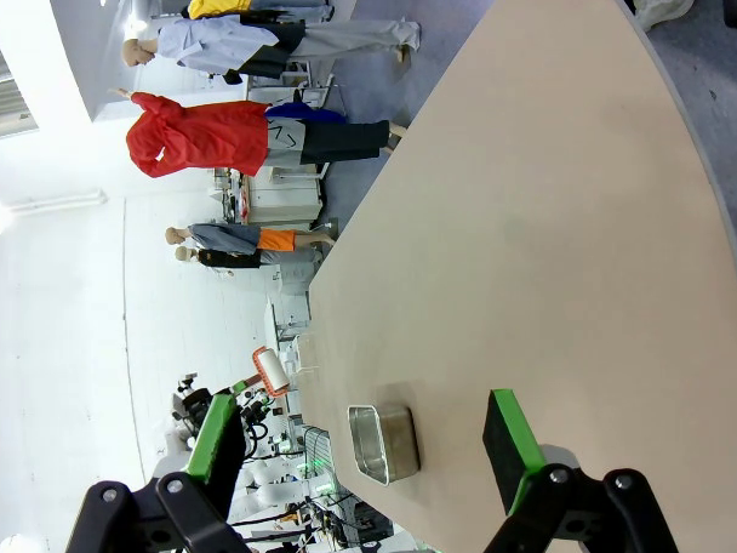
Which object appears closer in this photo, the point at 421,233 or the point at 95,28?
the point at 421,233

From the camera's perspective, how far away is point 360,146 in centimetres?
271.6

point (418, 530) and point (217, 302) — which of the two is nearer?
point (418, 530)

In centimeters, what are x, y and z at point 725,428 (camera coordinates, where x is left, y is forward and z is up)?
(-21.1, 18.7, -8.8)

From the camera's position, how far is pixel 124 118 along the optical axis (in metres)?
4.071

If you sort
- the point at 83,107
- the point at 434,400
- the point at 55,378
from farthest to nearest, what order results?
the point at 55,378
the point at 83,107
the point at 434,400

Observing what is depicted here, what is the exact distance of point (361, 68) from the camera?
3.117 metres

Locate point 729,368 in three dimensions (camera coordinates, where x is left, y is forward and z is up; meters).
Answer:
(-0.208, 0.188, -0.051)

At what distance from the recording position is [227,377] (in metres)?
5.119

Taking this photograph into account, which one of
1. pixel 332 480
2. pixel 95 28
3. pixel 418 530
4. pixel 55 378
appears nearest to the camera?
pixel 418 530

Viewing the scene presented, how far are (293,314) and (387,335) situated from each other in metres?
4.633

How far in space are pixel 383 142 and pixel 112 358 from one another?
13.558 ft

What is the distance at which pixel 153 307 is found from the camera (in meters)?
5.019

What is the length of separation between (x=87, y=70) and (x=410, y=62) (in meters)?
3.289

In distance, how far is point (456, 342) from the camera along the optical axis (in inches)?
19.65

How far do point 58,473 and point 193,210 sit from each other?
12.713 ft

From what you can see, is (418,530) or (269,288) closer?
(418,530)

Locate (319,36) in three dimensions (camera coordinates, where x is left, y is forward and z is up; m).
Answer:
(0.264, 2.122, 1.289)

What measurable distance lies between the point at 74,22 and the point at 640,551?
14.390 ft

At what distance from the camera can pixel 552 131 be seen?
32.1 centimetres

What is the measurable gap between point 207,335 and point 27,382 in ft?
8.166

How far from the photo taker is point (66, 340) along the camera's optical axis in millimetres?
4458

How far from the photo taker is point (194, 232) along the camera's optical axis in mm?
4235
